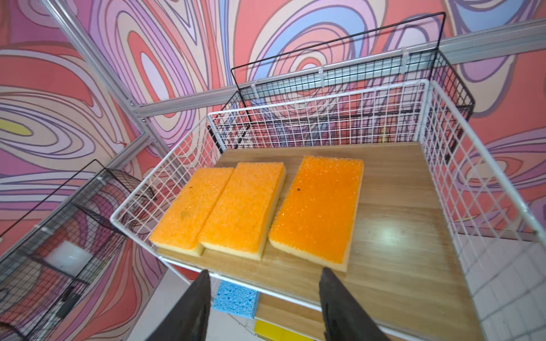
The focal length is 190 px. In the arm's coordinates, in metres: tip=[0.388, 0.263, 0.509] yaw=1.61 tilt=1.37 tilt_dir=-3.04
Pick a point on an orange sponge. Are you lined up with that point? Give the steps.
Orange sponge: pixel (311, 229)
Spot straight below the gripper: (293, 327)
Error right in the picture ≈ 0.029 m
Error up in the picture ≈ 0.063 m
Picture right, in the arm's axes = (cos(yaw), sin(yaw)) = (cos(1.61), sin(1.61)) = (-0.039, 0.999)
Picture up, in the arm's axes = (-sin(yaw), cos(yaw)) = (-0.999, -0.039)
Move = error right × picture right + error up × picture up = 0.029 × (-0.039, 0.999) + 0.063 × (-0.999, -0.039) = (-0.064, 0.027) m
Goal = tip + move = (0.388, 0.263) + (-0.064, 0.027) = (0.324, 0.290) m
Distance to move = √((-0.064)² + 0.027²) = 0.069 m
Lined up (within 0.02 m)? 0.069 ≥ 0.02, so no
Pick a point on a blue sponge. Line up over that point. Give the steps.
Blue sponge: pixel (236, 300)
Spot straight below the gripper: (293, 327)
Error right in the picture ≈ -0.117 m
Error up in the picture ≈ 0.079 m
Picture right, in the arm's axes = (cos(yaw), sin(yaw)) = (cos(1.61), sin(1.61)) = (-0.039, 0.999)
Picture up, in the arm's axes = (-sin(yaw), cos(yaw)) = (-0.999, -0.039)
Move = error right × picture right + error up × picture up = -0.117 × (-0.039, 0.999) + 0.079 × (-0.999, -0.039) = (-0.074, -0.120) m
Goal = tip + move = (0.388, 0.263) + (-0.074, -0.120) = (0.314, 0.143) m
Distance to move = √((-0.074)² + (-0.120)²) = 0.141 m
Lined up already (within 0.02 m)? 0.141 ≥ 0.02, so no
